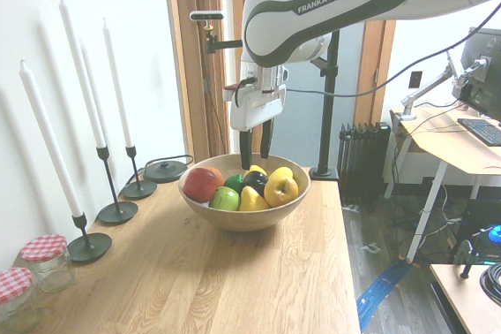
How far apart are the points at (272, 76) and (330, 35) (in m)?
0.124
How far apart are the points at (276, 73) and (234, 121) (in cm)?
12.8
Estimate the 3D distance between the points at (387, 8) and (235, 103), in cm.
29.0
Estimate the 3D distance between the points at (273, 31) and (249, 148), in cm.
25.5
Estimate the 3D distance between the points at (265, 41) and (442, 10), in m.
0.240
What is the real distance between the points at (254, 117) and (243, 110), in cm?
4.8
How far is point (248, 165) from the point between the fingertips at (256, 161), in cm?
4.9
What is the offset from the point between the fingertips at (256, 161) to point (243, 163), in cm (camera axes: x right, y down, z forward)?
-3.3, 0.8, -3.8
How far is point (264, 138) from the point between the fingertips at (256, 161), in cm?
5.9
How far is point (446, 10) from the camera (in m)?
0.462
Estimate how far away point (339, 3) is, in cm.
47.7
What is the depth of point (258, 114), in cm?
71.9
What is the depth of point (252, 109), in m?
0.690
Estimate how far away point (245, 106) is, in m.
0.663
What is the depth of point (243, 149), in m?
0.750
